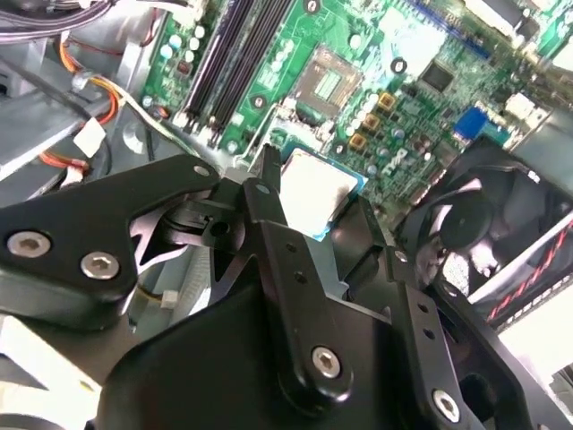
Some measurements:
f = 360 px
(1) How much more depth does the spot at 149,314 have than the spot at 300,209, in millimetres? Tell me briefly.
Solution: 112 mm farther.
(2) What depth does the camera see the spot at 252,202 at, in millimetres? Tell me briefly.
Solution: 105 mm or so.
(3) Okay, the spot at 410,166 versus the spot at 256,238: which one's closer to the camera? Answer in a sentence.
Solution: That would be the spot at 256,238.
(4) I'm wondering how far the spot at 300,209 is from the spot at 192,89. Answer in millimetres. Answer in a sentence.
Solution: The distance is about 145 mm.
